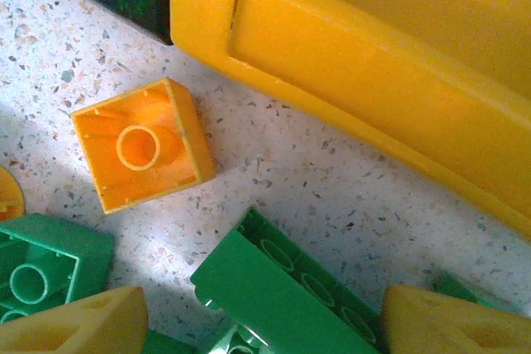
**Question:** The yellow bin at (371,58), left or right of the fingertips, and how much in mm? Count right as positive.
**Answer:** +21

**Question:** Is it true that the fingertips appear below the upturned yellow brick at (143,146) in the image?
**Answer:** yes

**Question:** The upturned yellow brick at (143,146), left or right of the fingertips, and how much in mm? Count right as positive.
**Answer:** -37

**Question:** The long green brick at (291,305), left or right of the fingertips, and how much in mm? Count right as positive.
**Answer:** +7

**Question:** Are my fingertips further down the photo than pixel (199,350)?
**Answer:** no

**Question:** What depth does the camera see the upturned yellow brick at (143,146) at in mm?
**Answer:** 107

